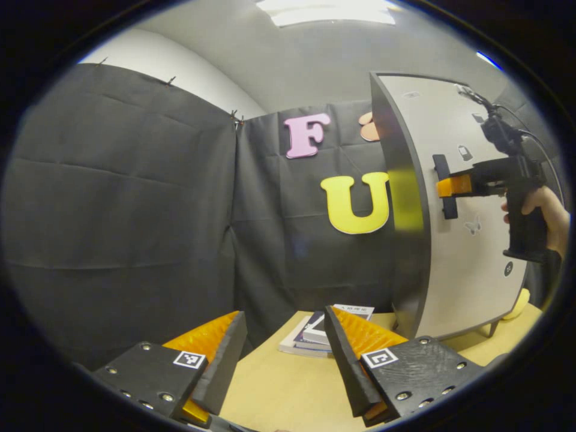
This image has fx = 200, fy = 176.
1. Looking at this photo, would you say the point at <340, 114> is nearer to the camera than the point at <155, 216>? Answer yes or no.
No
2. When you look at this picture and think about how far things are from the camera, which would you say is nearer, the point at <290, 122> or the point at <365, 203>?
That's the point at <365, 203>.
3. Which has the larger depth value, the point at <297, 213> or the point at <432, 197>?
The point at <297, 213> is the farther one.
4. Check whether the distance from the camera to the point at <273, 203> exceeds 400 mm. Answer yes or no.
Yes
5. Give the 3D distance separating the point at <340, 114> and the point at <273, 203>.
They're about 747 mm apart.
